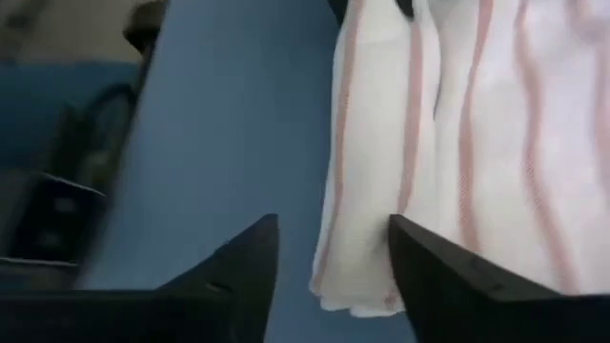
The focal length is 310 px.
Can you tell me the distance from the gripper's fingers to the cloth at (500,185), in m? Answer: My estimate: 0.076 meters.
